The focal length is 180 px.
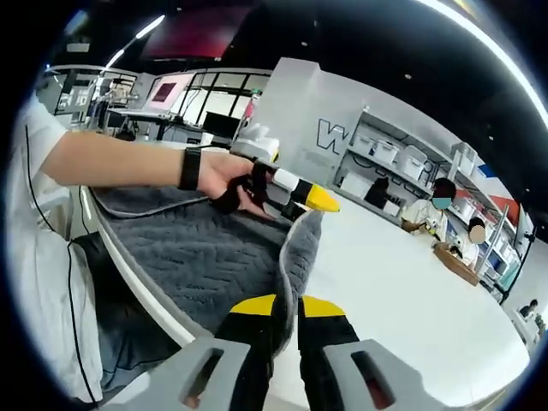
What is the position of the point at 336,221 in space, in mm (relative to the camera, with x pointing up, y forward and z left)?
(-24, 531, -159)

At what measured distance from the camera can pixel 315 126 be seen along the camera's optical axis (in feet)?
8.870

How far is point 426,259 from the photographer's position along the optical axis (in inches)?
22.77

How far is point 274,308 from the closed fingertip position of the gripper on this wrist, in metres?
0.038

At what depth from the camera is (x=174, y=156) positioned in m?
0.195

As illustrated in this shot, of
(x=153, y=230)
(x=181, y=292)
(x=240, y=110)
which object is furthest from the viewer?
(x=240, y=110)

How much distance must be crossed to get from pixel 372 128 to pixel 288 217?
2.778 meters

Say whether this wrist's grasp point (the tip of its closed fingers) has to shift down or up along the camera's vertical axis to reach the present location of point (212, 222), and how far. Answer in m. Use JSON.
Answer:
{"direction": "up", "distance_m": 0.043}

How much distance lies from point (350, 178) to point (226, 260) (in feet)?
7.851

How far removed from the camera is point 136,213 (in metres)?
0.170

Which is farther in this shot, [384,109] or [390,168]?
[384,109]

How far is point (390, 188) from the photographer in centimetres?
251.9

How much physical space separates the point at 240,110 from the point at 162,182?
4098 millimetres

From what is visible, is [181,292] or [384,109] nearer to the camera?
[181,292]

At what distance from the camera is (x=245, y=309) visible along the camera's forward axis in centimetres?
8.5

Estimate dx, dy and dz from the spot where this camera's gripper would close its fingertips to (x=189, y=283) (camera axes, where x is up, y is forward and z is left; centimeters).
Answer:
(-0.6, 0.6, 9.4)

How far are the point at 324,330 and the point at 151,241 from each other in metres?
0.181

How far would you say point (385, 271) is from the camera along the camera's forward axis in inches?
12.56

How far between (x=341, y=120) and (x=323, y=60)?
1149mm

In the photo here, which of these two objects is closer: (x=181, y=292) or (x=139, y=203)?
(x=181, y=292)

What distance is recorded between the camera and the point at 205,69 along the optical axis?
356.7 centimetres

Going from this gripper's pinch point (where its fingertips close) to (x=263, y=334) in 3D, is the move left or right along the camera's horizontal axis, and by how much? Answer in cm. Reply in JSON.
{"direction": "left", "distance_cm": 2.0}

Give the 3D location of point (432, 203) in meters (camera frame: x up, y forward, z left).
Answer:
(0.091, 1.212, -1.327)

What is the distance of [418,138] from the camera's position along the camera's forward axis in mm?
1703

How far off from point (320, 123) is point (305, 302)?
305.1cm

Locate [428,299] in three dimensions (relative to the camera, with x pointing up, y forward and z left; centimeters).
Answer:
(-18.3, 26.1, -30.8)

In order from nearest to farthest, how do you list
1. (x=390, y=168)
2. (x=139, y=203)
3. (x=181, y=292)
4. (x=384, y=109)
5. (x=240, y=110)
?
(x=181, y=292) < (x=139, y=203) < (x=390, y=168) < (x=384, y=109) < (x=240, y=110)
